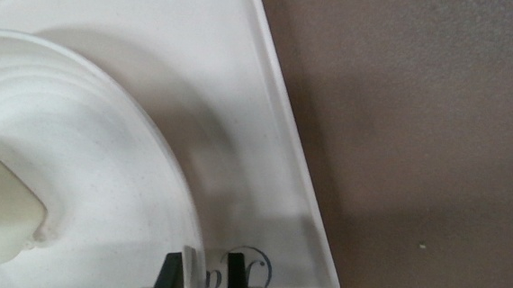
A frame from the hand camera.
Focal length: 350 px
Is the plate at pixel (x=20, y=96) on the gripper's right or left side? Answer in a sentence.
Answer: Relative to my fingers, the plate at pixel (x=20, y=96) is on my left.
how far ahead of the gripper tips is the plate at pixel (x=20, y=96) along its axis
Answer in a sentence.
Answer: Projected onto the approach axis, the distance from the fingertips to the plate at pixel (x=20, y=96) comes to 0.015 metres.
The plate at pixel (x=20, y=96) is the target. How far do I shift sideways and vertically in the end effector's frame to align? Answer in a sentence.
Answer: Aligning the claw with the plate at pixel (x=20, y=96) in the gripper's own frame takes 0.090 metres to the left and 0.082 metres up.
